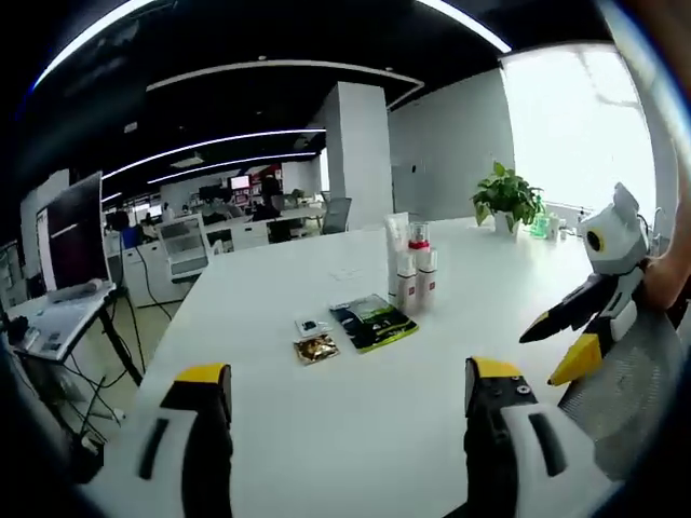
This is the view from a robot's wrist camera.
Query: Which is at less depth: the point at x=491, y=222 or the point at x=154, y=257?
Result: The point at x=491, y=222.
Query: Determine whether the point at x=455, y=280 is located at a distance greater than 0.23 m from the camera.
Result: Yes.
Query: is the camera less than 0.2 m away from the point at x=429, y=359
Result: No.
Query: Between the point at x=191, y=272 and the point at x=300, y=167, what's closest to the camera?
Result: The point at x=191, y=272.
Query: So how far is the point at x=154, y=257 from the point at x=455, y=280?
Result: 2.59 m.
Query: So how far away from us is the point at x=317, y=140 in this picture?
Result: 5.13 m.
